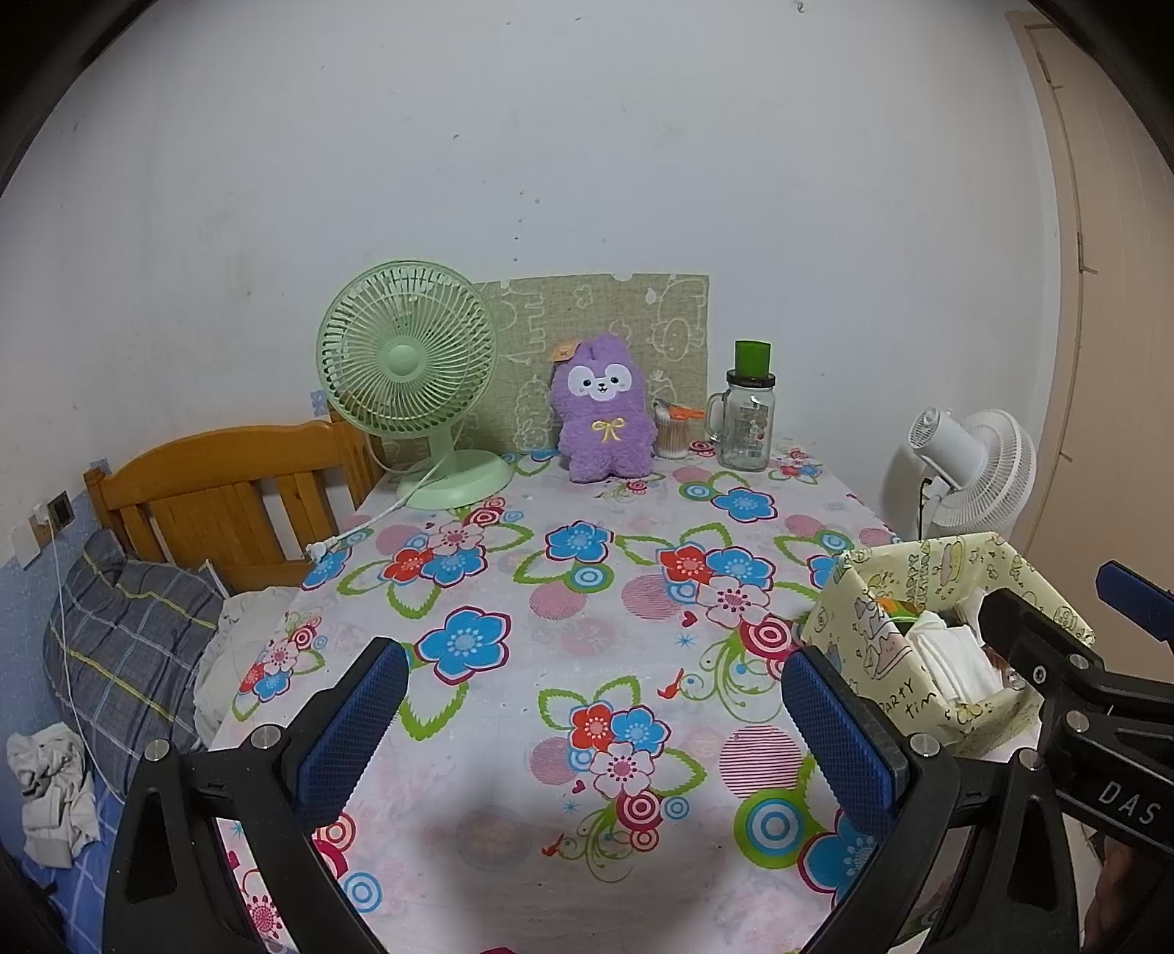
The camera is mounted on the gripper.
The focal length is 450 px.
Seen from the camera, of the green desk fan at (409, 336) and the wooden headboard at (213, 528) the further one is the wooden headboard.
The width across the purple plush toy at (596, 392) works out to 12 cm.
Measured from the camera, the green cap at (752, 356) is 57 cm away.
The camera sees the purple plush toy at (596, 392) at a depth of 62 cm.
